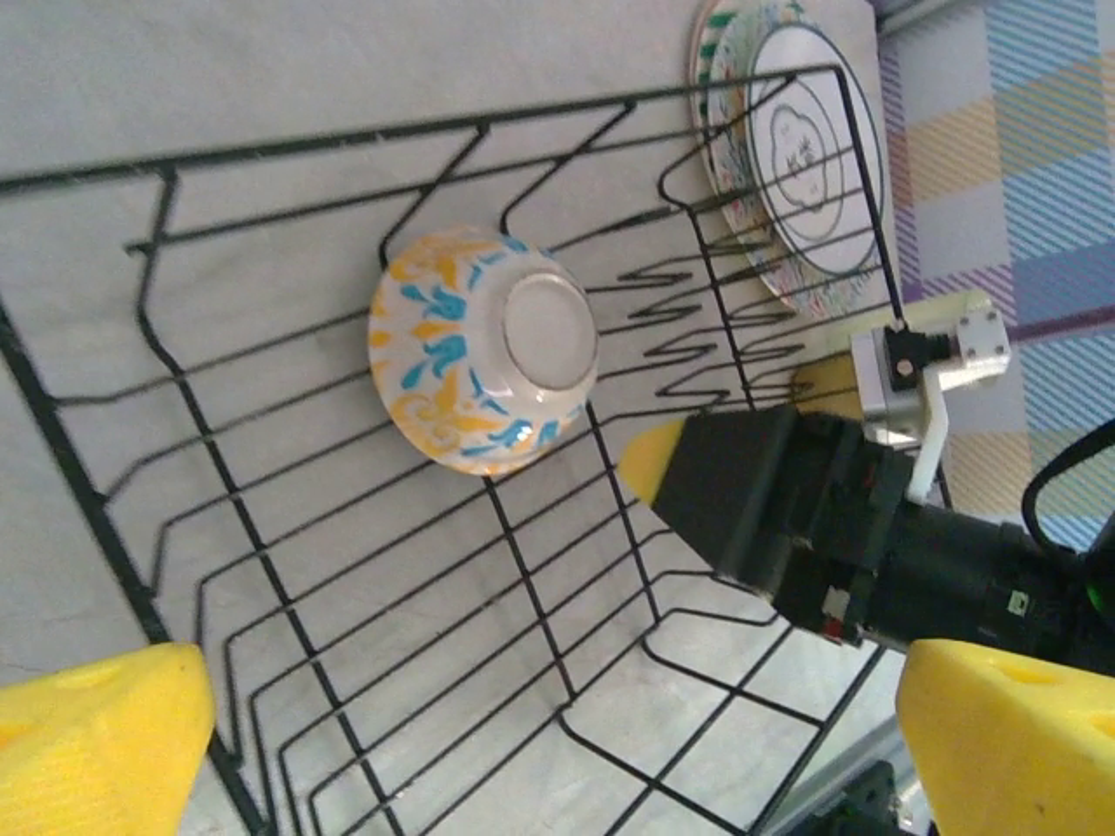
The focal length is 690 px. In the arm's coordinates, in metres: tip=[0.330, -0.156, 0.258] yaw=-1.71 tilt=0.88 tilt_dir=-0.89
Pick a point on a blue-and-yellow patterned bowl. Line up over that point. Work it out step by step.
Blue-and-yellow patterned bowl: pixel (481, 330)
Spot straight below the gripper: (174, 574)
Gap right in the picture ~ 0.090 m
Gap up in the picture ~ 0.098 m
Picture right, in the arm's axes = (cos(yaw), sin(yaw)) = (cos(-1.71), sin(-1.71)) = (-0.139, -0.990)
Picture up, in the arm's axes = (-sin(yaw), cos(yaw)) = (0.990, -0.139)
Move = gap right * picture right + gap up * picture up = 0.090 * (-0.139, -0.990) + 0.098 * (0.990, -0.139) = (0.085, -0.103) m
Target = tip + move = (0.330, -0.156) + (0.085, -0.103) = (0.415, -0.259) m
Length of the move = sqrt(0.085**2 + (-0.103)**2) = 0.134 m
Lined up before moving (within 0.02 m)? 0.134 >= 0.02, so no
